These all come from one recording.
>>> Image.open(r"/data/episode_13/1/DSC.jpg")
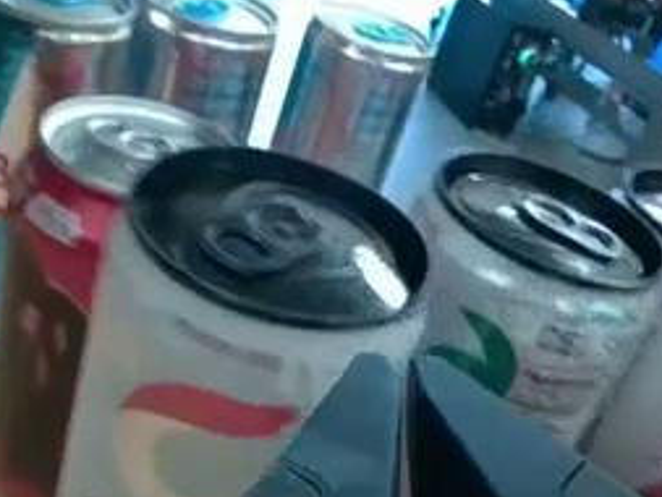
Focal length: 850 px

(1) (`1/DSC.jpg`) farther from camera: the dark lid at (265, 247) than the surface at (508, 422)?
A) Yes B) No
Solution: A)
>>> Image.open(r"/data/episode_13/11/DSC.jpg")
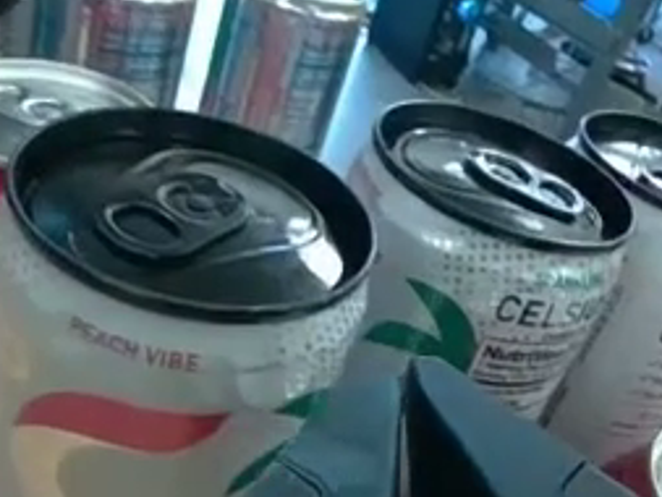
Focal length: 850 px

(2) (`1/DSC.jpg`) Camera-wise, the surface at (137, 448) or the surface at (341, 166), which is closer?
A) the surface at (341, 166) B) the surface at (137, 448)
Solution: B)
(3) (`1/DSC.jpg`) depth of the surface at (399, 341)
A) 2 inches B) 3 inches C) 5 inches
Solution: C)
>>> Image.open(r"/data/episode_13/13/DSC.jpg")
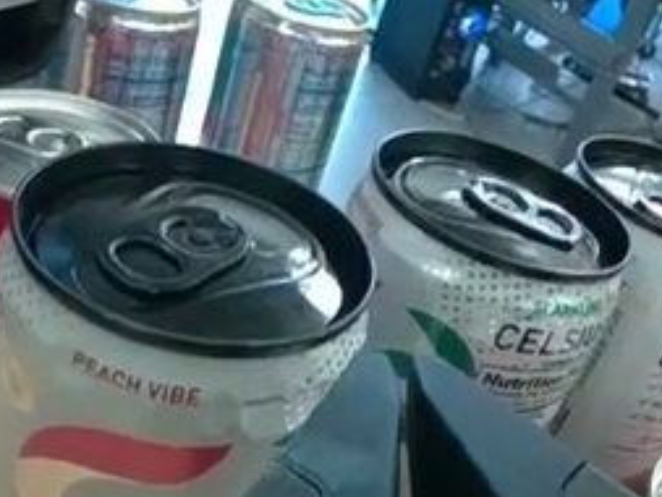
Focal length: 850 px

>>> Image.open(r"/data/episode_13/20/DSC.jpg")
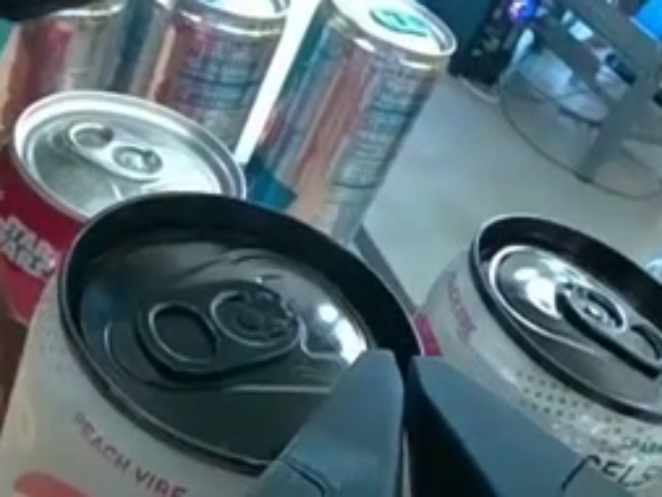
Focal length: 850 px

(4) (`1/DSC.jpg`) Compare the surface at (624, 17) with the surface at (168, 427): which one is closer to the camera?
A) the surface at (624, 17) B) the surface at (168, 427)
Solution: B)
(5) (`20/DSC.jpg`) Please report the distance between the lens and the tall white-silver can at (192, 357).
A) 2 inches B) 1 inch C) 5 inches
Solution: C)
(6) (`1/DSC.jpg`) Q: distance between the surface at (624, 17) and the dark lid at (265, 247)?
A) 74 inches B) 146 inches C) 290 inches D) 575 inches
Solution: B)
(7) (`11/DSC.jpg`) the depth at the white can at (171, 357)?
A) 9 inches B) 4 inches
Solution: B)
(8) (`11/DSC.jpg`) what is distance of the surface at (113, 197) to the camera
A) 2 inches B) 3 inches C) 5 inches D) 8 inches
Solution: C)
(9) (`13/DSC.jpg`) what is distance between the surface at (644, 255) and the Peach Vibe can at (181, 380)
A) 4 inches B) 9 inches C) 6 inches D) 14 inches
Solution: A)
